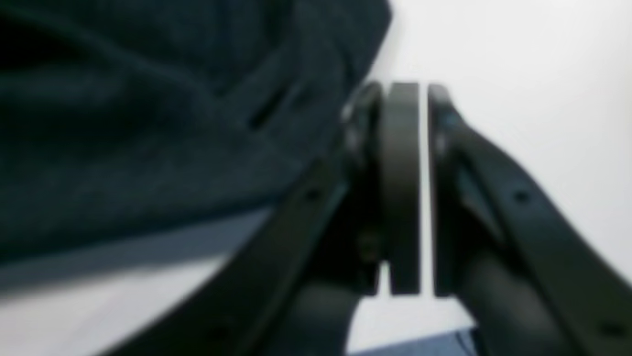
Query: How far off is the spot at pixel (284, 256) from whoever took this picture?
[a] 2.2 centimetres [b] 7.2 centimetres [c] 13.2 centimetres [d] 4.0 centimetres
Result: b
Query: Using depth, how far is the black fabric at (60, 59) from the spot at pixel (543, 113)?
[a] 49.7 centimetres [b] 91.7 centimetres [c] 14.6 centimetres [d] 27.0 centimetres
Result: c
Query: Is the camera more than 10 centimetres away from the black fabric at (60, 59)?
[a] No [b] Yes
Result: b
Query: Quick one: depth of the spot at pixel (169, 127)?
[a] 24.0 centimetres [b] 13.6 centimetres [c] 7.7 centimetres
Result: b
